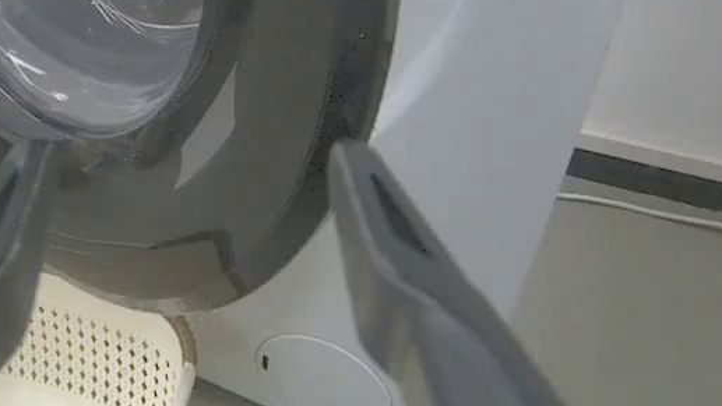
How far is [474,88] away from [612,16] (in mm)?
75

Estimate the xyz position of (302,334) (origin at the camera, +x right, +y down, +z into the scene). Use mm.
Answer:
(-48, 103, 560)

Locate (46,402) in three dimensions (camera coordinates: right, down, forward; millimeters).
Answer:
(-292, 192, 615)

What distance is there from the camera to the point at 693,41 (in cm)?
89.2

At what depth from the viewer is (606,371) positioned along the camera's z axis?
78.1 cm

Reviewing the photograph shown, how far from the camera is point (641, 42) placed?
0.909 m

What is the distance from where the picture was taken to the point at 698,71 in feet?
2.993

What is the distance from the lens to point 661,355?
811mm

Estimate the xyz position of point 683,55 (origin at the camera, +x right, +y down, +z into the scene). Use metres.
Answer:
(0.371, -0.178, 0.904)

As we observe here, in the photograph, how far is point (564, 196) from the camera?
0.995 m

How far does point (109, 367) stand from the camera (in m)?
0.594

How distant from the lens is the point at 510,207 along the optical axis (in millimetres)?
438

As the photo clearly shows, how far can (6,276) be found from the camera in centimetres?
7.9
